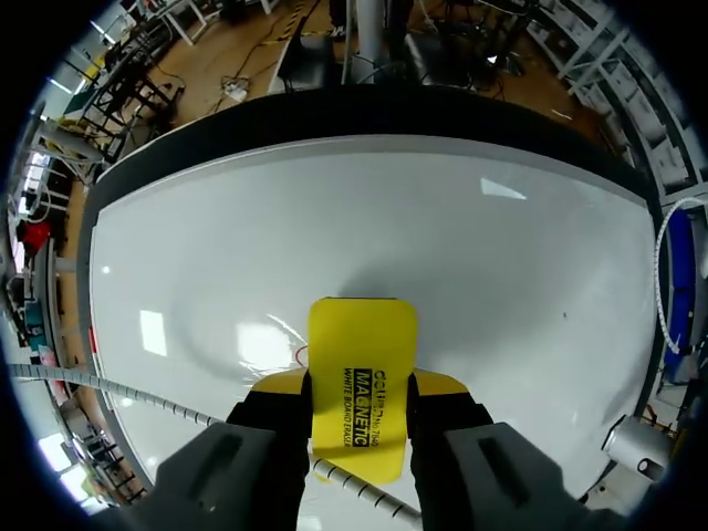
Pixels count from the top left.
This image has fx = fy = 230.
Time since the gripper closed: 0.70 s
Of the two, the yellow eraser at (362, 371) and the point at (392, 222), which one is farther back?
The point at (392, 222).
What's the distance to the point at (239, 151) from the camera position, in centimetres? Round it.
15 cm.
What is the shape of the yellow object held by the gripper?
A rectangle with rounded corners
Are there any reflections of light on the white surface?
Yes, bright patches of light are reflected on the glossy white surface, mostly toward the left.
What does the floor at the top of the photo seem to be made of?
It looks like wood or a wood-like material.
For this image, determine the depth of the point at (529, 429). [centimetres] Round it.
13 cm.
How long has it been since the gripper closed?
It has been 0.70 s since the gripper closed.
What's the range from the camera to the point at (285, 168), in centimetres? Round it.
15 cm.
